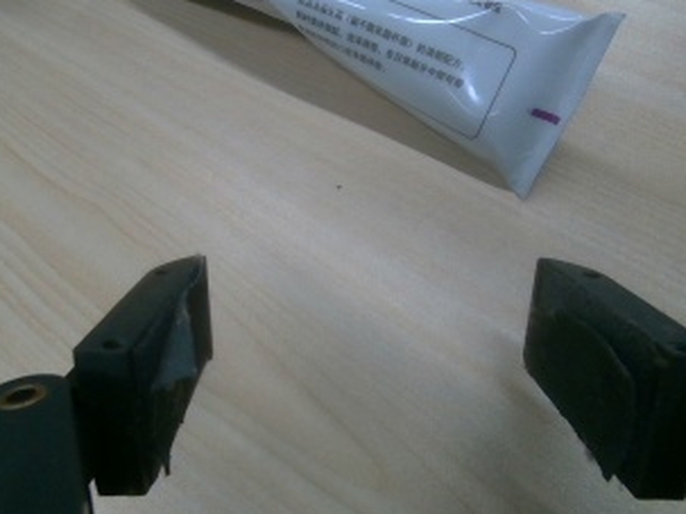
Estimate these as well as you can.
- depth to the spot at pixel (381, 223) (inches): 5.6
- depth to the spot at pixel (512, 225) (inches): 5.4
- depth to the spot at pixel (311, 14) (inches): 5.5
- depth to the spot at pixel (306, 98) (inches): 6.5
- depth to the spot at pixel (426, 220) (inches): 5.6
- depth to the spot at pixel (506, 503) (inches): 4.4
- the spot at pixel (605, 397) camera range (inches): 2.9
